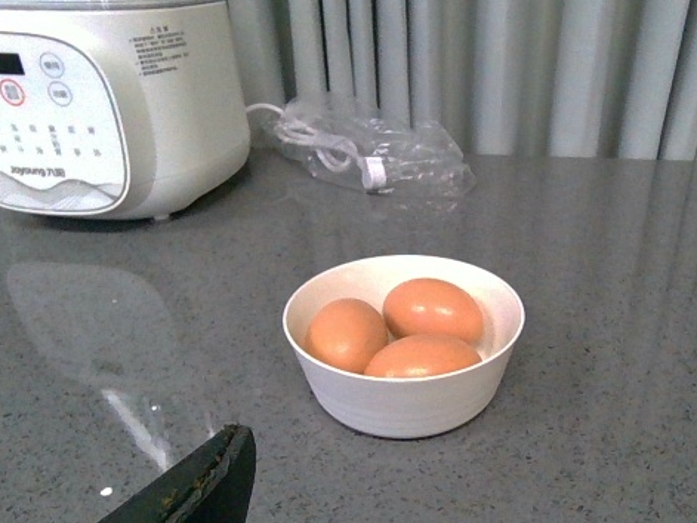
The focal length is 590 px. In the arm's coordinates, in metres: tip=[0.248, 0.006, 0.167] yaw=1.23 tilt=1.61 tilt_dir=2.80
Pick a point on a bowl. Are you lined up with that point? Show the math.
Bowl: pixel (407, 385)
Going straight down, the gripper lands: below the picture
Gap right in the picture ≈ -0.022 m
Gap up in the picture ≈ 0.126 m
Picture right, in the arm's axes = (cos(yaw), sin(yaw)) = (cos(1.23), sin(1.23)) = (0.334, 0.942)
Picture up, in the arm's axes = (-sin(yaw), cos(yaw)) = (-0.942, 0.334)
Move = gap right * picture right + gap up * picture up = -0.022 * (0.334, 0.942) + 0.126 * (-0.942, 0.334) = (-0.126, 0.021) m
Goal = tip + move = (0.248, 0.006) + (-0.126, 0.021) = (0.122, 0.027) m
Distance to move = sqrt((-0.126)^2 + 0.021^2) = 0.128 m
Lined up (within 0.02 m)? 0.128 >= 0.02, so no
